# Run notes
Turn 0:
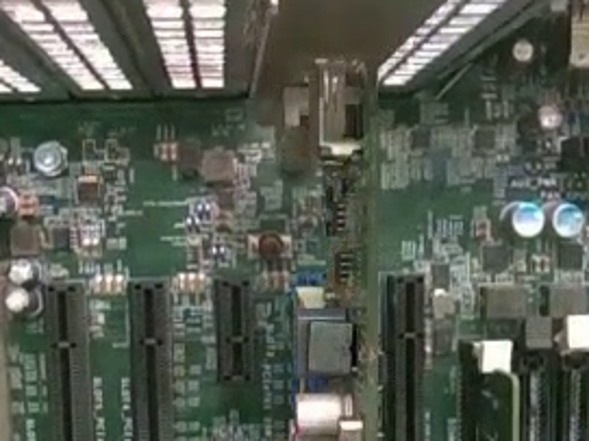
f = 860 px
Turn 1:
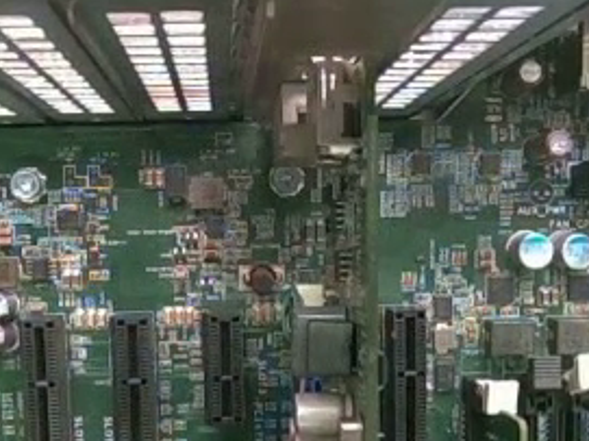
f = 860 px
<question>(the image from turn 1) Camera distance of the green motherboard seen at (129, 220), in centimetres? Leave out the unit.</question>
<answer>19.5</answer>
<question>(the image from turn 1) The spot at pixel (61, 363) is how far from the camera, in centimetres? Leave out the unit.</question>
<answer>19.1</answer>
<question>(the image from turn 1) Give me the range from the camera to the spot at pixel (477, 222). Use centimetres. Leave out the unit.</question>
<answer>20.1</answer>
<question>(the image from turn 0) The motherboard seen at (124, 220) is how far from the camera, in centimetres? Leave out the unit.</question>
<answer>20.8</answer>
